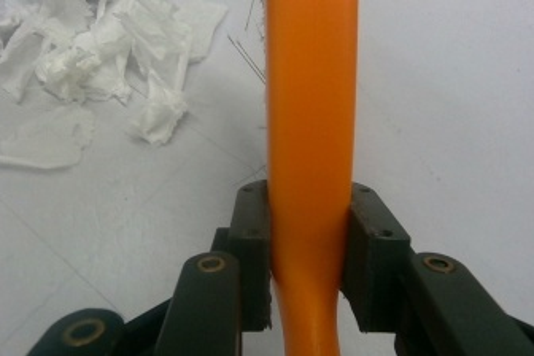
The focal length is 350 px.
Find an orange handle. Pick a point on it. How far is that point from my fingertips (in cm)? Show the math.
Where the fingertips would meet: at (300, 210), depth ≈ 11.2 cm
Orange handle: at (312, 26), depth ≈ 7.9 cm
Ahead = object depth − fingertip depth = 7.9 − 11.2 = -3.3 cm
Right of the fingertips ≈ 0.0 cm
Down from the fingertips ≈ -4.4 cm
Total distance = √(ahead² + right² + down²) = √((-3.3)² + 0.0² + (-4.4)²) = 5.5 cm
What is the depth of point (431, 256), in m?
0.074
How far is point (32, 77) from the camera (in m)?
0.210
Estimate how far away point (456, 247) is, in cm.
16.8
